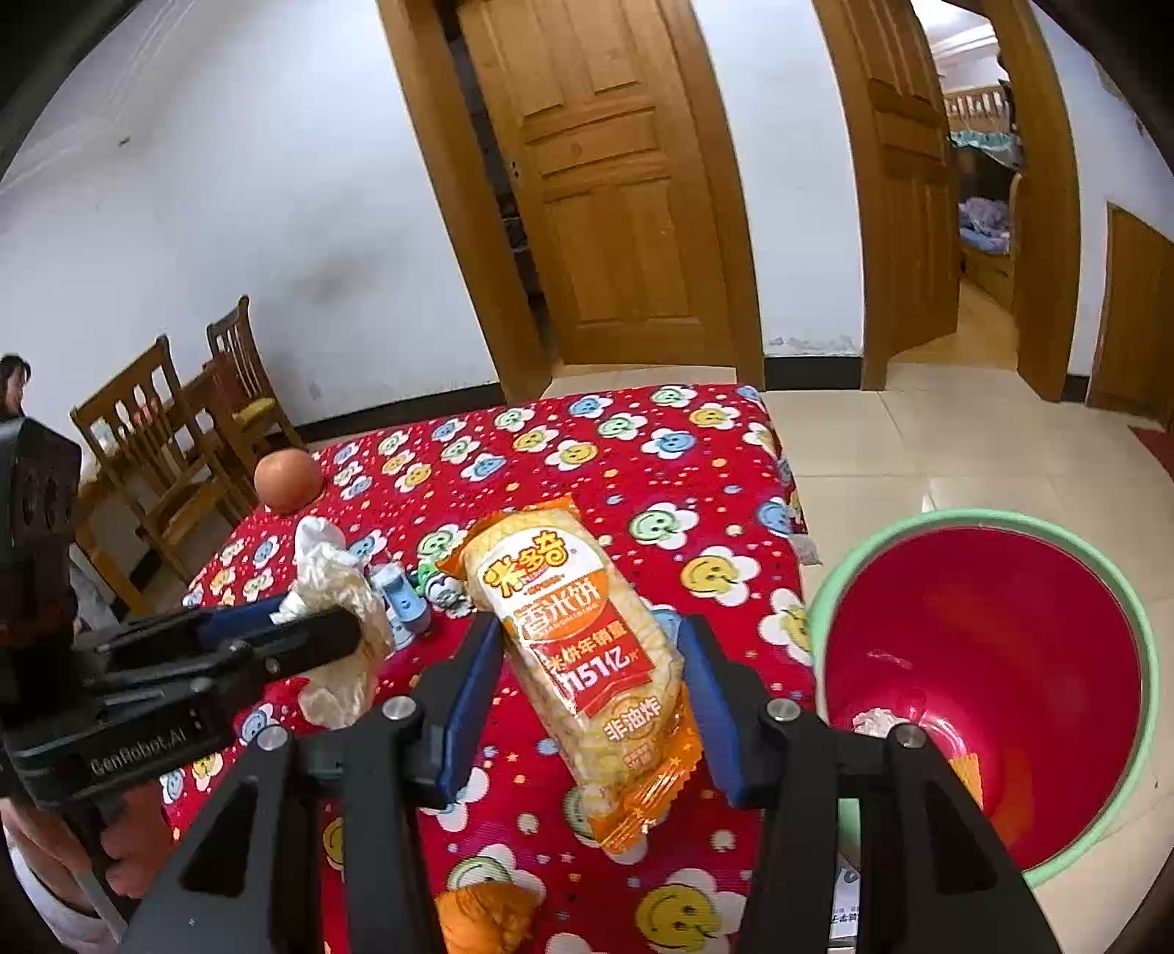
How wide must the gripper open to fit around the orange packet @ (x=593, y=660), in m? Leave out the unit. 0.04
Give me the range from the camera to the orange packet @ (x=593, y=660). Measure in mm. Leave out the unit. 106
